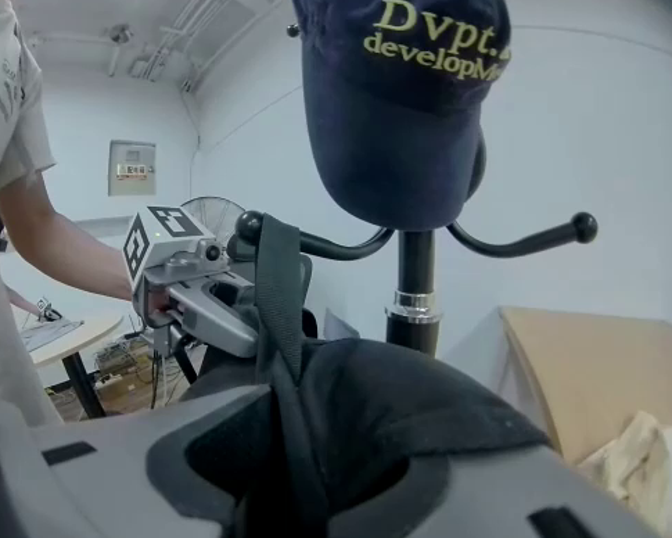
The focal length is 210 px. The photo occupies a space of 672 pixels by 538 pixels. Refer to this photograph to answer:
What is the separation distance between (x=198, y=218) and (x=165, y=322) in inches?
56.11

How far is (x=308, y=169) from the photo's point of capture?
1.282 metres

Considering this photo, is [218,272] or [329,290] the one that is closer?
[218,272]

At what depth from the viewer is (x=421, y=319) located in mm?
157

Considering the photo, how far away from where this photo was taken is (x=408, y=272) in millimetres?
174

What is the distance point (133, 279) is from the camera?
0.146 metres

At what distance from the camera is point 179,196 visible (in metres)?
1.754

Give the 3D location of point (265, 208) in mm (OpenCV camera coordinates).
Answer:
(-520, -460, 1484)

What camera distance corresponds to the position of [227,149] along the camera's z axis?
1.623m

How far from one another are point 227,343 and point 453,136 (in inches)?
8.13

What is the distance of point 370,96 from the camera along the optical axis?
9.6 centimetres

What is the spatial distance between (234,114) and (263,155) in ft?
2.151

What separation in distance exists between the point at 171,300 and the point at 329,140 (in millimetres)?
187

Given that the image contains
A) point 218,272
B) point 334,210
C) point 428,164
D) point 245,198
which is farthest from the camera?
point 245,198

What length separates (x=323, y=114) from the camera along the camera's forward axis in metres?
0.117

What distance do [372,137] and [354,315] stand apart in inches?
48.20

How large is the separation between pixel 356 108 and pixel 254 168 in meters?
1.689

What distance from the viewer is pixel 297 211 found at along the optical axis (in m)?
1.362

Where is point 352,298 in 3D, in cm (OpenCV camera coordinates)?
(10.3, 17.9, 126.1)

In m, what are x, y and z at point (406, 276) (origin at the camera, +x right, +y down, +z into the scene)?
(0.060, 0.006, 0.175)

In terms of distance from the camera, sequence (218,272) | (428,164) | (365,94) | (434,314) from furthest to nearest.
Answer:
(218,272) → (434,314) → (428,164) → (365,94)

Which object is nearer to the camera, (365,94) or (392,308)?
(365,94)

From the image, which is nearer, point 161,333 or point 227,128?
point 161,333
